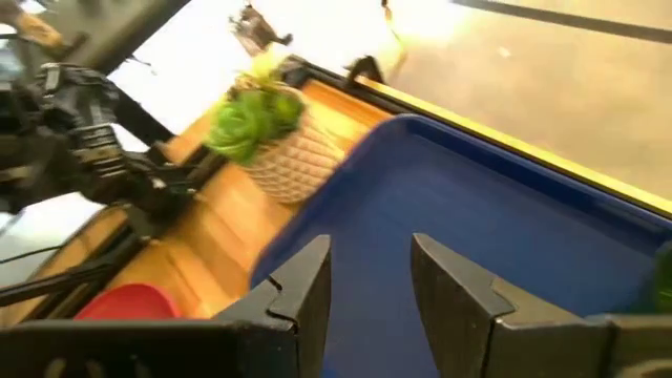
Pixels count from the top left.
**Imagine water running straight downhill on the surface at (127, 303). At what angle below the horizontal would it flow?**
26°.

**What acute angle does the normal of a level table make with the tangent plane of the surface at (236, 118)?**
85°.

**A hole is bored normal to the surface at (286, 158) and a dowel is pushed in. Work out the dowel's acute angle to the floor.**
5°.

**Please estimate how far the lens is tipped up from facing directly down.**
35°.

